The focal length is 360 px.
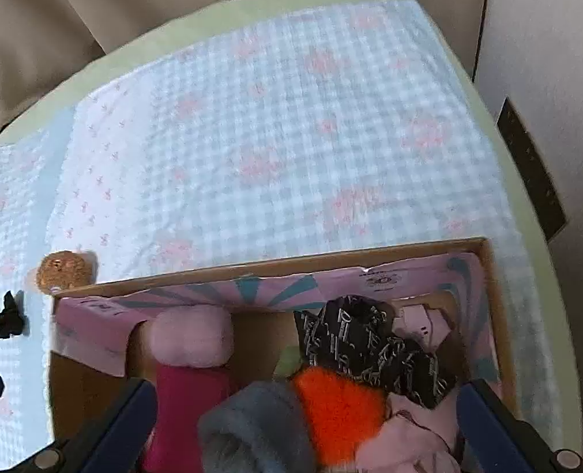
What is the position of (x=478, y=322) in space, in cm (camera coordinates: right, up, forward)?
(10.6, -4.7, 17.8)

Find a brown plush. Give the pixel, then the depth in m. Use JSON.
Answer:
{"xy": [63, 269], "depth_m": 0.334}

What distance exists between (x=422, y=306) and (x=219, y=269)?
13.9 cm

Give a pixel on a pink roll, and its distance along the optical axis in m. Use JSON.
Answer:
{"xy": [192, 335], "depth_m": 0.236}

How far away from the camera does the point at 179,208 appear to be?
354mm

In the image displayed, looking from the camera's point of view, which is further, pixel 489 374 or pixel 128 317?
pixel 128 317

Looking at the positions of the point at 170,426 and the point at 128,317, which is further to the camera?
the point at 128,317

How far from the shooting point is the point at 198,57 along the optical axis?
44.3cm

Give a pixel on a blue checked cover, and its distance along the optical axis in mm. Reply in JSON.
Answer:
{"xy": [281, 129], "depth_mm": 352}

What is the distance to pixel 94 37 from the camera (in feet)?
1.979

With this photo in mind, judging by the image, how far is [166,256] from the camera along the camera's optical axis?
33.7 cm

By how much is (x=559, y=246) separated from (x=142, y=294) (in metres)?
0.542

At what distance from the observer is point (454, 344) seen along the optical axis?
22.2 cm

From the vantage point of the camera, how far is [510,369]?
13.8cm

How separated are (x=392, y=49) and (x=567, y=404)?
0.397 m

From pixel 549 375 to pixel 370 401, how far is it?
142 mm

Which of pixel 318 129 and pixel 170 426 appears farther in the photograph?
pixel 318 129

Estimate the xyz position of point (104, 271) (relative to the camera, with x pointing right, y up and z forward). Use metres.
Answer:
(-0.209, -0.033, 0.358)

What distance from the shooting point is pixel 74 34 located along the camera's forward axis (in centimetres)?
57.0

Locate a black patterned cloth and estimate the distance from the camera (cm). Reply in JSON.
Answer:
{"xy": [373, 344], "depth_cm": 21.4}

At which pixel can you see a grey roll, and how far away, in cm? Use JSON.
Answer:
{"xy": [254, 445], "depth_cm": 16.9}

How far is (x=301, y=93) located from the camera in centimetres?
36.5
